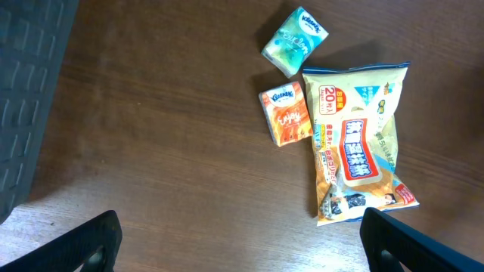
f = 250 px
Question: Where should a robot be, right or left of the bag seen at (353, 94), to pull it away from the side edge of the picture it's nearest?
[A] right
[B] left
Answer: B

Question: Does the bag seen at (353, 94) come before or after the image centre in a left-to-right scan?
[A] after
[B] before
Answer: A

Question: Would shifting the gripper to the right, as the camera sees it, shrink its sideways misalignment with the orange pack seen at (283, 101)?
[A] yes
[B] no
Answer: A

